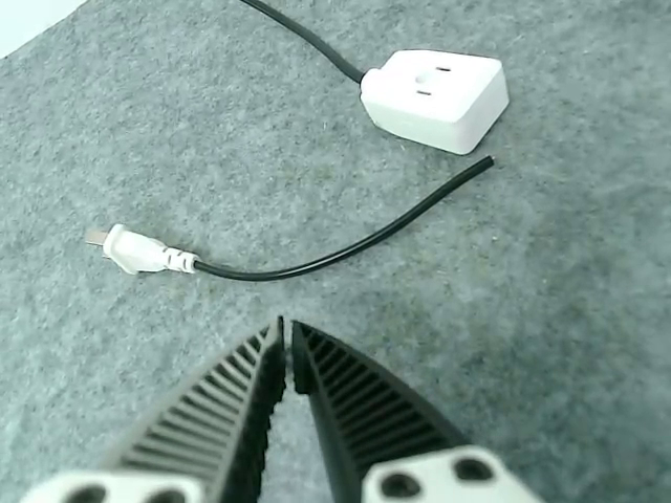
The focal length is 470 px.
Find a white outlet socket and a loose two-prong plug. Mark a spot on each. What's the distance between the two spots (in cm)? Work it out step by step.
White outlet socket: at (435, 94), depth ≈ 16.6 cm
Loose two-prong plug: at (131, 250), depth ≈ 20.6 cm
Offset across the image ≈ 13.4 cm
Depth offset = 20.6 − 16.6 = 4.0 cm
Total distance = √(offset across the image² + depth offset²) = √(13.4² + 4.0²) = 14.0 cm
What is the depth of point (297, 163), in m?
0.204
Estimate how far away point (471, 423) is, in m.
0.143
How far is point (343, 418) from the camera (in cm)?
9.2
